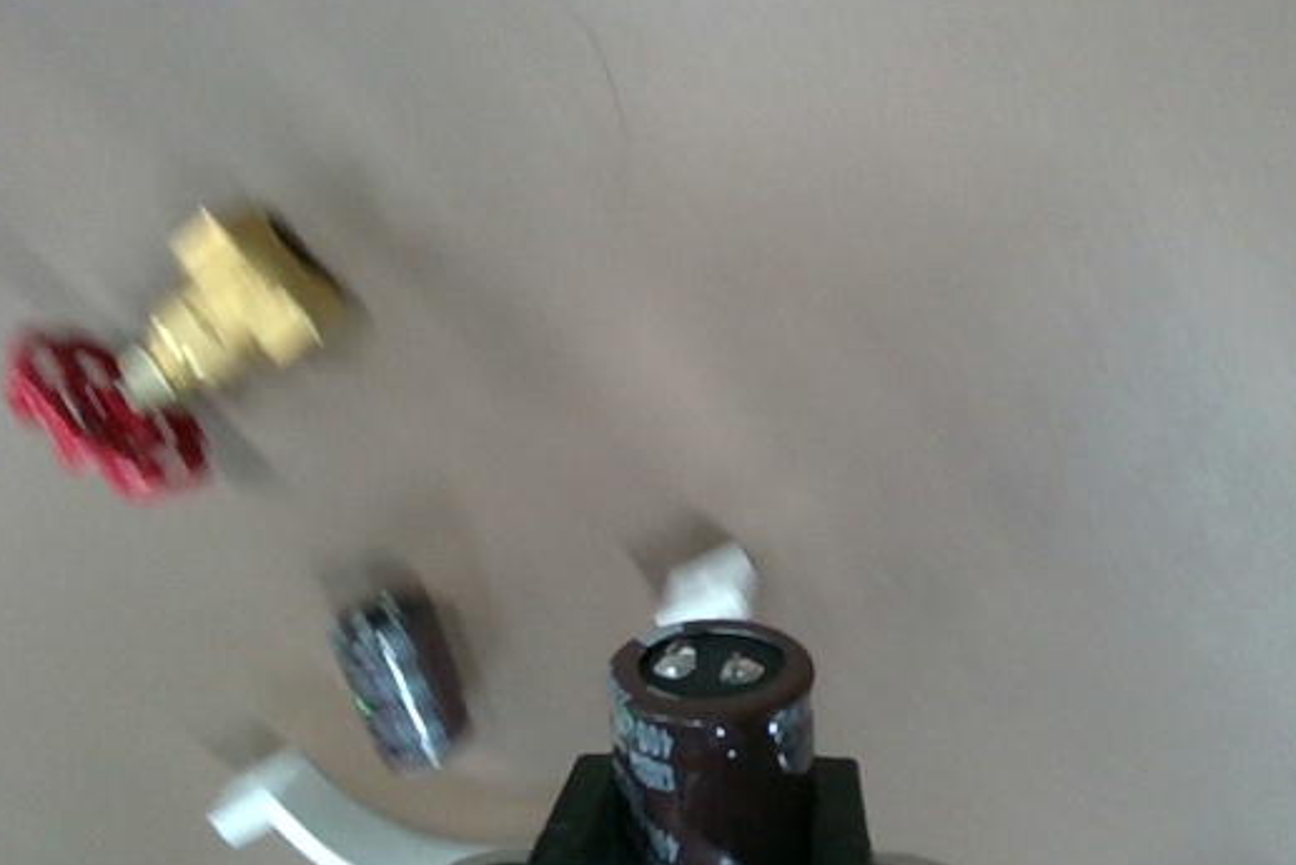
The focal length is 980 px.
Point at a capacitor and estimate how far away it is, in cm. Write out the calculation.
Position in the image: (392, 643)
Opposite edges: (371, 596), (439, 766)
Size in the image = sqrt((439 - 371)^2 + (766 - 596)^2) = 183 px
Real size: about 5.6 cm
Depth = focal length * real size / size in the image = 980 * 5.6 / 183 = 30.0 cm
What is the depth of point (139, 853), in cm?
35.7
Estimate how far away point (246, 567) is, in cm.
30.2
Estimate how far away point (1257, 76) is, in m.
0.233
